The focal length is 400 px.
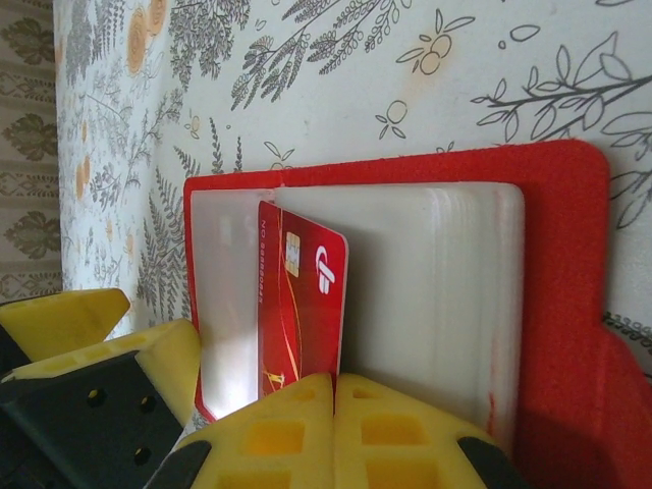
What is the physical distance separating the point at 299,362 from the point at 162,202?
0.151 metres

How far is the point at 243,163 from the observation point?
15.0 centimetres

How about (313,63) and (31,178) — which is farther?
(31,178)

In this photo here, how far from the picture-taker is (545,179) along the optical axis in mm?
65

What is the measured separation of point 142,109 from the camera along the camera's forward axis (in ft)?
0.799

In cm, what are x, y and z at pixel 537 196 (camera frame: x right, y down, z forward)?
(3.5, -0.8, 6.6)

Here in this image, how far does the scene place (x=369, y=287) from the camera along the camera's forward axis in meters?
0.087

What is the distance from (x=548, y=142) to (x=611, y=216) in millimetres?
15

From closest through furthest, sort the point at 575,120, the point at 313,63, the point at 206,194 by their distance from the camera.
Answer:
1. the point at 575,120
2. the point at 313,63
3. the point at 206,194

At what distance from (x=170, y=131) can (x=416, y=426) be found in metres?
0.191

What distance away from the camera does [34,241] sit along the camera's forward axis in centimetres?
56.0

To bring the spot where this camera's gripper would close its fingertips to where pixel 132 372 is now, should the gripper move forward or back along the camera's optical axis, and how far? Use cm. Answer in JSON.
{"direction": "forward", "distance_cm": 3.9}

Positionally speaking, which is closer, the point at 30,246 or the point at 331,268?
the point at 331,268

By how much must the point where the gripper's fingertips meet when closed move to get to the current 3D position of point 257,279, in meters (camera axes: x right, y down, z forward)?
(-0.024, -0.024, 0.036)

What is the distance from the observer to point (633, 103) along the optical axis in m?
0.060

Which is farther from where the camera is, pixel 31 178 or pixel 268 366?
pixel 31 178

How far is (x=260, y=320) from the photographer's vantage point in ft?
0.418

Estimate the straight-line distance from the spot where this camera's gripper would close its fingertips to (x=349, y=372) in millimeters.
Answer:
7

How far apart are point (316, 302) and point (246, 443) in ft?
0.119

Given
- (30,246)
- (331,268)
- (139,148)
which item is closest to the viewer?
(331,268)

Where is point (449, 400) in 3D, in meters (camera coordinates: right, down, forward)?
(0.023, 0.030, 0.075)

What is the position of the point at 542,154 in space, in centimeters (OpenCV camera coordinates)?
(3.5, -1.5, 6.5)

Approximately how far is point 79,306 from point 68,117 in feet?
1.068

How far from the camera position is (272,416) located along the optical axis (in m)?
0.071

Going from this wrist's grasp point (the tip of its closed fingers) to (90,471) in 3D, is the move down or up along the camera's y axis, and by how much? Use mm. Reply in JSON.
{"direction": "down", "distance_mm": 35}

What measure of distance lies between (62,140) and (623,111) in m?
0.575

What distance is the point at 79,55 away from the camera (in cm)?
39.4
